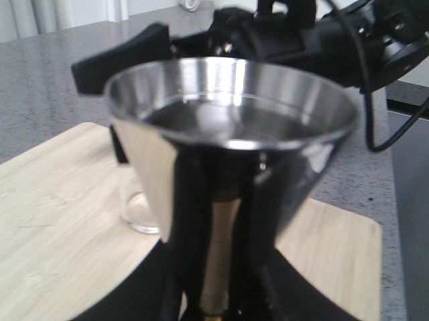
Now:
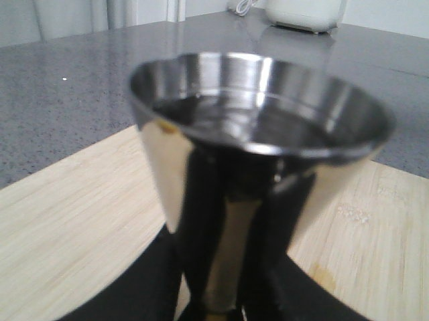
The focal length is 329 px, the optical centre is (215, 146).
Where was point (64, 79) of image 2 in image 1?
out of view
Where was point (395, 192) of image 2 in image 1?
hidden
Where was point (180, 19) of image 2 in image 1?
[123, 18]
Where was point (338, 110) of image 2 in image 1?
moved
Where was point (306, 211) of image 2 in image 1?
on the gripper
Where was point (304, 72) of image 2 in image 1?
moved
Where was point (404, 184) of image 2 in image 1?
hidden
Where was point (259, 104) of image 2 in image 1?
moved
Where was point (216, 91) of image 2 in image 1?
moved
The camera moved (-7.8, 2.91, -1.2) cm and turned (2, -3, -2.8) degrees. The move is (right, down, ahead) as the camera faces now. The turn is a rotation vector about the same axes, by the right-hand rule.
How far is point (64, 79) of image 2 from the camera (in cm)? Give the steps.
Same point in image 1: out of view, so can't triangulate
Depth by eye ≈ 40.4 cm
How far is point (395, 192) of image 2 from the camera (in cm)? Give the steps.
Same point in image 1: hidden, so can't triangulate
Depth by eye ≈ 24.8 cm
